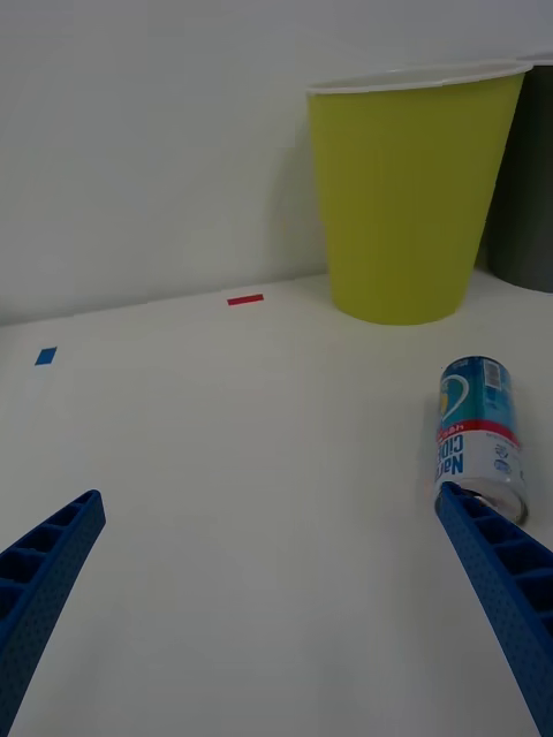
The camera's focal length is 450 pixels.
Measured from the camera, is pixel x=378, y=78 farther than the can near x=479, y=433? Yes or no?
yes
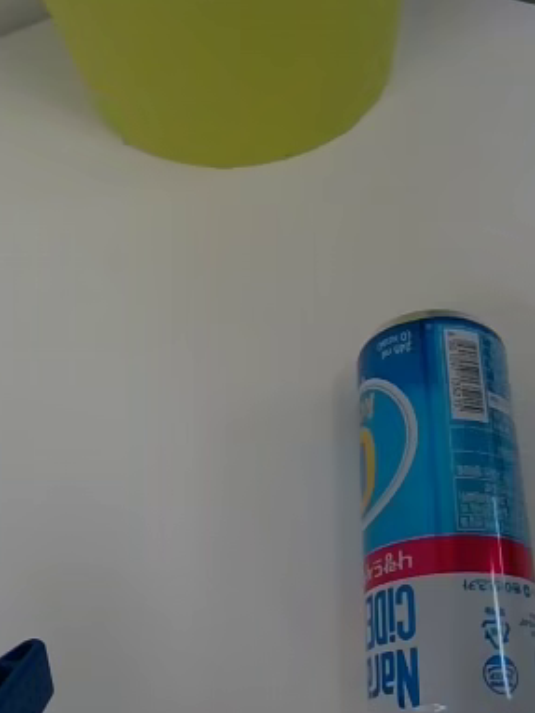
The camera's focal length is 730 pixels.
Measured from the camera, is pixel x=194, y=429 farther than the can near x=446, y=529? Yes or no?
yes
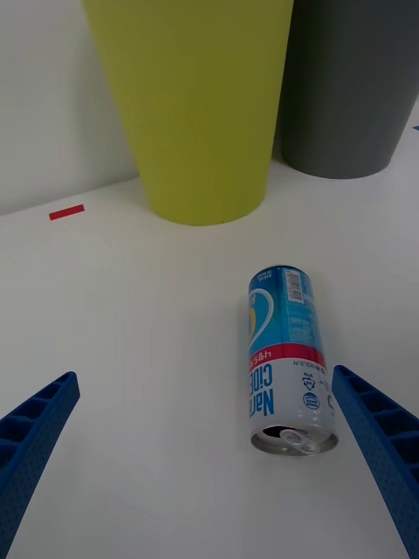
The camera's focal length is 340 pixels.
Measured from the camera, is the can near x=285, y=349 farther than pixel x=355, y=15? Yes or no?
no
